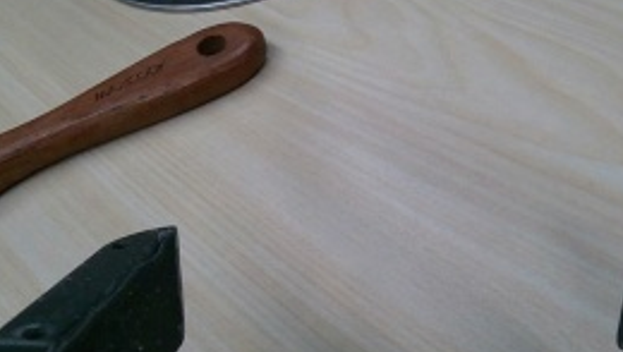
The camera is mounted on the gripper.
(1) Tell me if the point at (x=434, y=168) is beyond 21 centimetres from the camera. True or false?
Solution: false
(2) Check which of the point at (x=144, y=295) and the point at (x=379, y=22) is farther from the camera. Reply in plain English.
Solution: Of the point at (x=144, y=295) and the point at (x=379, y=22), the one sitting further away is the point at (x=379, y=22).
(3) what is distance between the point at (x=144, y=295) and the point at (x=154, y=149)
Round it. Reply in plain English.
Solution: The distance separating the point at (x=144, y=295) and the point at (x=154, y=149) is roughly 11 centimetres.
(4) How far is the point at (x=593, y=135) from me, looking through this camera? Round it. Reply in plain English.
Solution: From the lens, the point at (x=593, y=135) is about 15 centimetres away.
